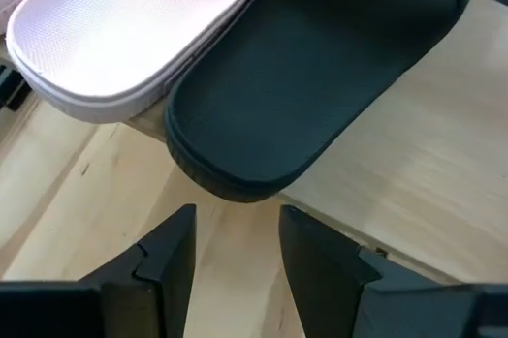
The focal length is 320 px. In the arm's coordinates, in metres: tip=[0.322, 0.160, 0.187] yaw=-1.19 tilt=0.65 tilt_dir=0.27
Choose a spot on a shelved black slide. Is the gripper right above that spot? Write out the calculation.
Shelved black slide: pixel (310, 96)
Going straight down, the gripper lands at: (209, 247)
Error right in the picture ≈ 0.039 m
Error up in the picture ≈ 0.064 m
Picture right, in the arm's axes = (cos(yaw), sin(yaw)) = (cos(-1.19), sin(-1.19)) = (0.372, -0.928)
Picture up, in the arm's axes = (-sin(yaw), cos(yaw)) = (0.928, 0.372)
Move = error right × picture right + error up × picture up = 0.039 × (0.372, -0.928) + 0.064 × (0.928, 0.372) = (0.074, -0.012) m
Target = tip + move = (0.322, 0.160) + (0.074, -0.012) = (0.396, 0.148) m
Distance to move = √(0.074² + (-0.012)²) = 0.075 m
Lined up (within 0.02 m)? 0.075 ≥ 0.02, so no
